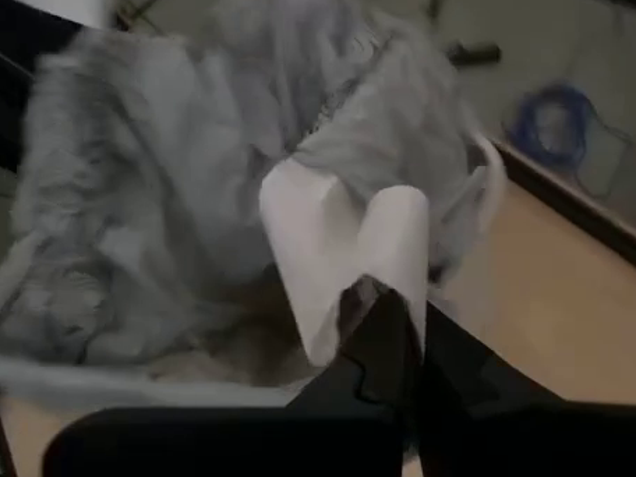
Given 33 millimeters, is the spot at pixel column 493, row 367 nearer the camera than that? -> no
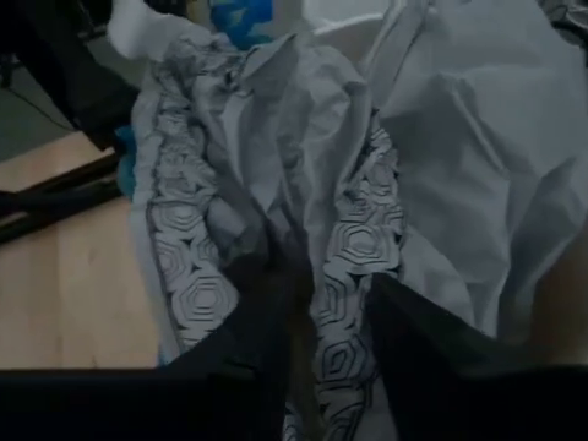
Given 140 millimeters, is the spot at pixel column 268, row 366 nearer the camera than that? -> yes
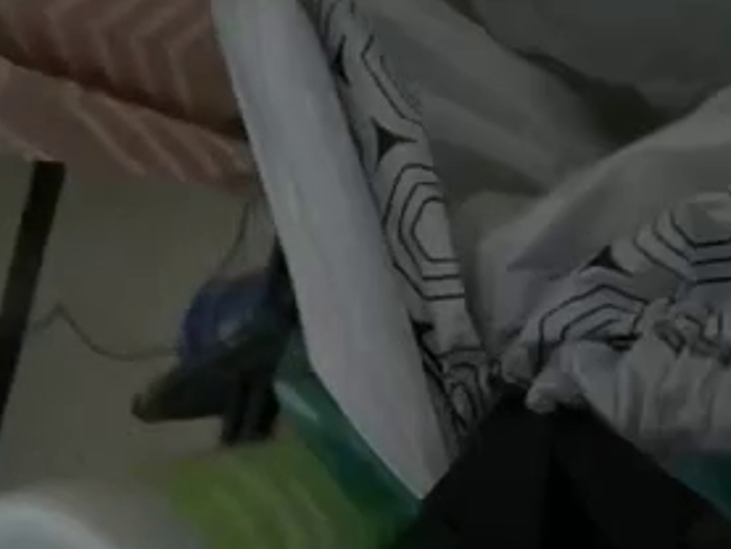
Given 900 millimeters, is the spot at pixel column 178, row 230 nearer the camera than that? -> no
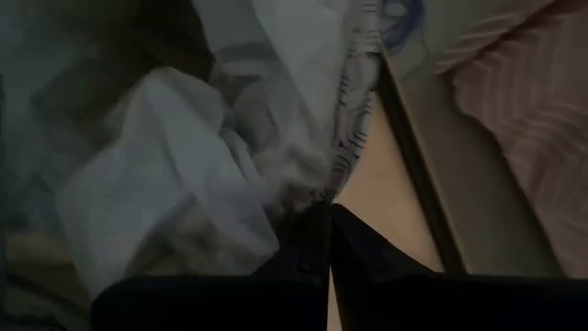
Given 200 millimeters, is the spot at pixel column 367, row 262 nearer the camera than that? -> yes
